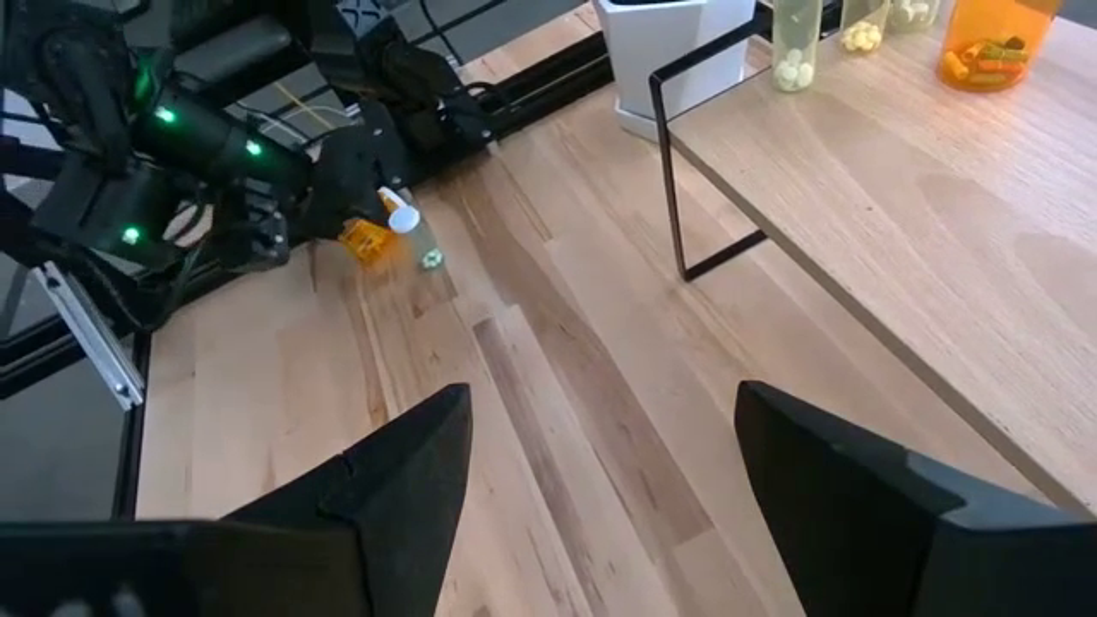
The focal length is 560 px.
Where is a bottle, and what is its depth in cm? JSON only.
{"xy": [801, 31], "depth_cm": 27.9}
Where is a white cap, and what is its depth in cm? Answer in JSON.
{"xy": [405, 216], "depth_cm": 47.8}
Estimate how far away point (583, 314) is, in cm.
44.3
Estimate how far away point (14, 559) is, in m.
0.035
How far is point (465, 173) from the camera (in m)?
0.588
